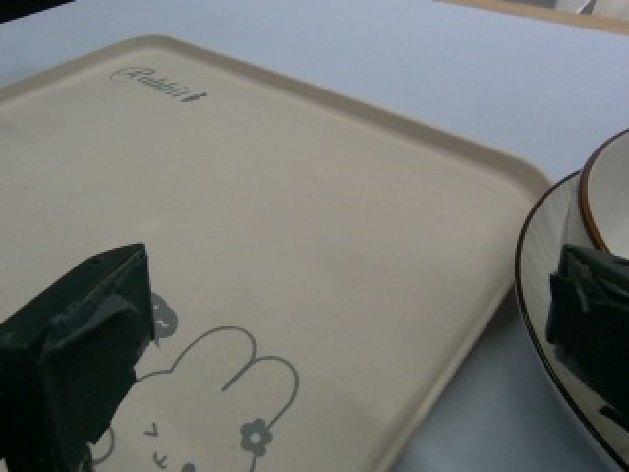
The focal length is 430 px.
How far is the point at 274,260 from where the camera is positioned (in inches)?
7.93

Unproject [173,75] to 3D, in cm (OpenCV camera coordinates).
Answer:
(-11.4, -13.1, 34.6)

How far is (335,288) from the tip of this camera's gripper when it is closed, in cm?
7.7

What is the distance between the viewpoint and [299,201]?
0.752ft

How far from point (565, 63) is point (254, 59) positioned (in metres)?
0.247

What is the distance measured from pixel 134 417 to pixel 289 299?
73 millimetres

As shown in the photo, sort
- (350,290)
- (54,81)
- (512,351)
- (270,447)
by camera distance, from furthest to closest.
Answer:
(54,81) > (350,290) > (512,351) > (270,447)

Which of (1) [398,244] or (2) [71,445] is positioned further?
(1) [398,244]

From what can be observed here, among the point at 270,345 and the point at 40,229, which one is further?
the point at 40,229

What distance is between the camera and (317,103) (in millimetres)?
295

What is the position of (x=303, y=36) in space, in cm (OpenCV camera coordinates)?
(-1.0, -18.5, 39.5)

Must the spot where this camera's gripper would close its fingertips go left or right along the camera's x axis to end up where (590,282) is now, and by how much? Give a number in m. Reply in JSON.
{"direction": "right", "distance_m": 0.043}

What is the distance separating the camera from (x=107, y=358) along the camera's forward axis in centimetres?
7.2

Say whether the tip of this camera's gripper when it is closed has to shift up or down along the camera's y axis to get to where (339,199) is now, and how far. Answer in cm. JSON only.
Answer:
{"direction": "up", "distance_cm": 2.6}

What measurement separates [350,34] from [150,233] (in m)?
0.278

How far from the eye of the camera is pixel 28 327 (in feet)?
0.200

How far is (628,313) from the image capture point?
2.78 inches

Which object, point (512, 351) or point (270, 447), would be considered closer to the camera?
point (270, 447)

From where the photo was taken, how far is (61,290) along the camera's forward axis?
0.071m

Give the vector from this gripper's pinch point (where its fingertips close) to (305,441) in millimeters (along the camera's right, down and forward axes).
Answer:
(-11, 63, 31)

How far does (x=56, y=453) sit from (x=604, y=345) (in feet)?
0.296

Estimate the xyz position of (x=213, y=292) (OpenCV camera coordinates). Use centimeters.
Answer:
(-4.5, 2.5, 19.1)

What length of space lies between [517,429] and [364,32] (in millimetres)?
357

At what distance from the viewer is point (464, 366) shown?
6.33 inches

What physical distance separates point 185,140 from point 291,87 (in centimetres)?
8.6

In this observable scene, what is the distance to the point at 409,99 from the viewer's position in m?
0.303

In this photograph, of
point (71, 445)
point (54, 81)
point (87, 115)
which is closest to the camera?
point (71, 445)
